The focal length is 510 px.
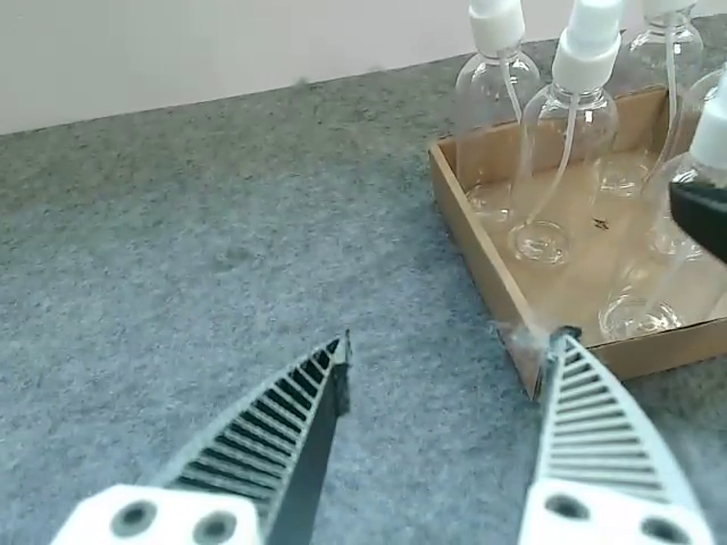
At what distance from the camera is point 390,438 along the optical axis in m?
0.23

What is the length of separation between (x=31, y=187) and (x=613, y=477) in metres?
0.44

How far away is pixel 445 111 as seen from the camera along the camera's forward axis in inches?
15.33

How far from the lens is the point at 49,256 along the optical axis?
0.34 metres

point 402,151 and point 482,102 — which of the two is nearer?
point 482,102

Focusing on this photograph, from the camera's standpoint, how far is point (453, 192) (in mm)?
269

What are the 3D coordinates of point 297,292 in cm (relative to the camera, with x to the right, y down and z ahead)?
(-3.8, 1.2, 29.2)

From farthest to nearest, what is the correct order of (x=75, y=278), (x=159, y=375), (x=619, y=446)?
(x=75, y=278) > (x=159, y=375) > (x=619, y=446)

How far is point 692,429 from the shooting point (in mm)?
214

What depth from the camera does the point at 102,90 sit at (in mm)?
439

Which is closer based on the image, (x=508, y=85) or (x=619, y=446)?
(x=619, y=446)

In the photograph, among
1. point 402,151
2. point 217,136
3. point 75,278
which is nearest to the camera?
point 75,278

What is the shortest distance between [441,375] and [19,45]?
1.381ft

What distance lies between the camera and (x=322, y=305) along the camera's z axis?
0.28m

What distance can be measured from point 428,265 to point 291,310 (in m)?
0.08

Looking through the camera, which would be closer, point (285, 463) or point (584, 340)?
point (285, 463)

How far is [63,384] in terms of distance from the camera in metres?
0.27

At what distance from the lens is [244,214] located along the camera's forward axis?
34.3 centimetres

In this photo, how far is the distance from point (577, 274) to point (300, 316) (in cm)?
15.0

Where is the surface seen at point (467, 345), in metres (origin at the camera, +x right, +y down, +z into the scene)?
(0.052, 0.037, 0.254)

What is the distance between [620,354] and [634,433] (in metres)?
0.14

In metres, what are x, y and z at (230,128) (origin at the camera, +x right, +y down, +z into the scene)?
(-0.108, -0.115, 0.414)

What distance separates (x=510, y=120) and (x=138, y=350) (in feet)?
0.76
